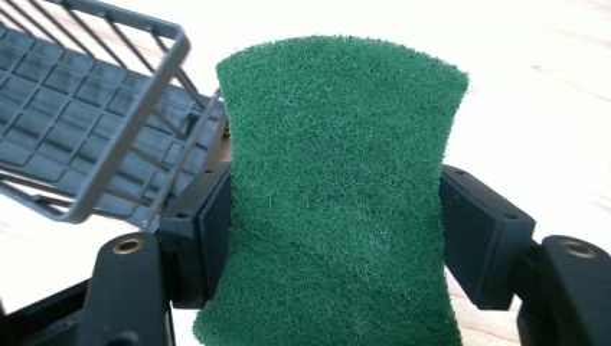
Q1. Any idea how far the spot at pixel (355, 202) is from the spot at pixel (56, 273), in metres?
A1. Looks like 0.24 metres.

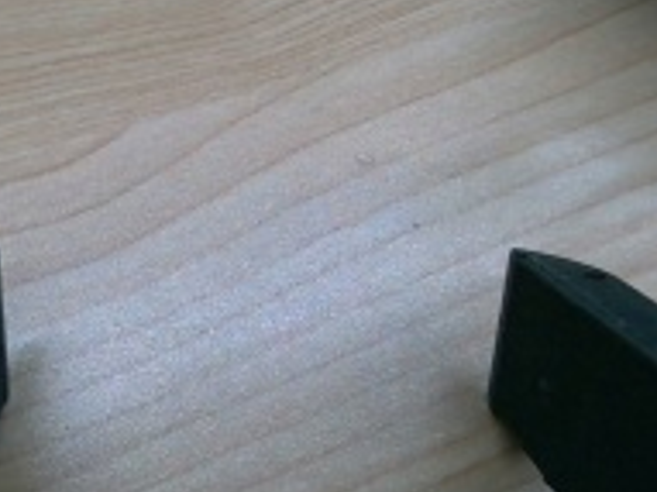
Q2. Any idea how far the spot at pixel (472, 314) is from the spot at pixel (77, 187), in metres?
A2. Looks like 0.07 metres.

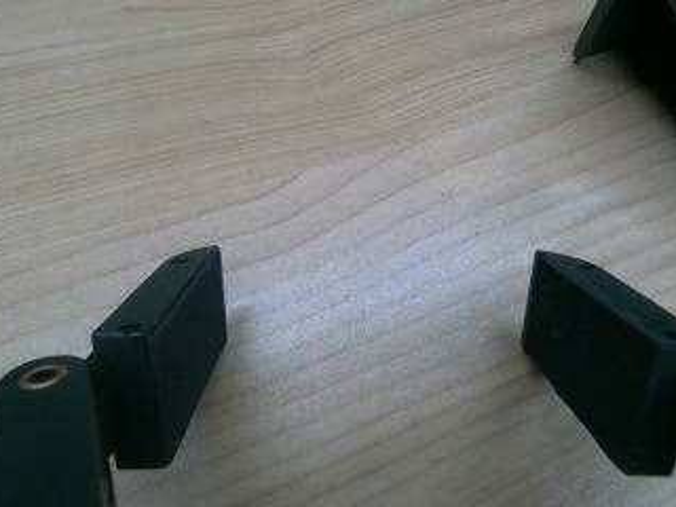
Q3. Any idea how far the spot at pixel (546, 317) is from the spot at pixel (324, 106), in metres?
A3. Looks like 0.09 metres.

